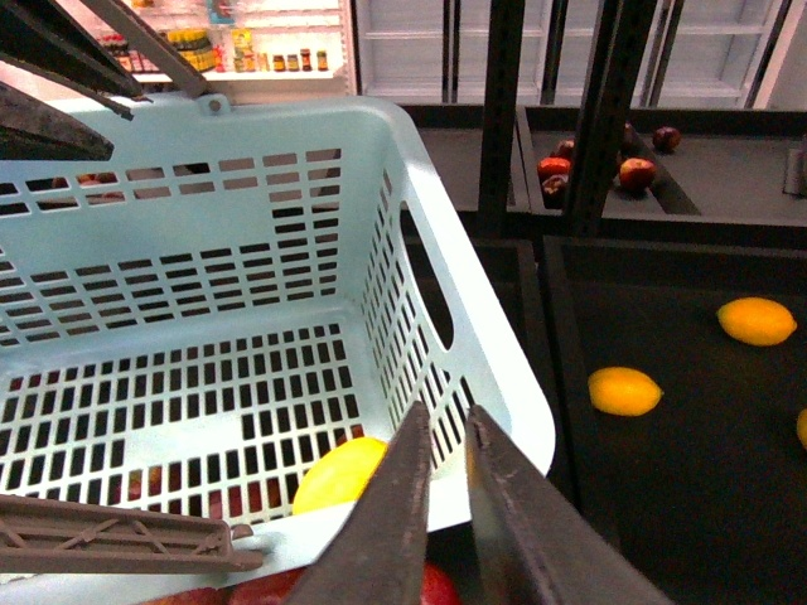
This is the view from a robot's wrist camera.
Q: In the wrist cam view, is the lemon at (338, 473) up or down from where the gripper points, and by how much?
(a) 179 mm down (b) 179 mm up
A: (a) 179 mm down
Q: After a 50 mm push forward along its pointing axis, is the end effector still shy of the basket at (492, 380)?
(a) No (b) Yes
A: (b) Yes
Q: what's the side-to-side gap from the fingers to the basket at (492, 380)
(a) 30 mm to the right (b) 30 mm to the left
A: (a) 30 mm to the right
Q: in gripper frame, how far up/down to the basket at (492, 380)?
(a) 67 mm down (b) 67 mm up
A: (a) 67 mm down
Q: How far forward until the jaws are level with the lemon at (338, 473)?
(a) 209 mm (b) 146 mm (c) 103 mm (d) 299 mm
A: (b) 146 mm
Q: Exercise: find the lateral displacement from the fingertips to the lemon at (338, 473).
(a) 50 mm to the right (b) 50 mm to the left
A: (b) 50 mm to the left
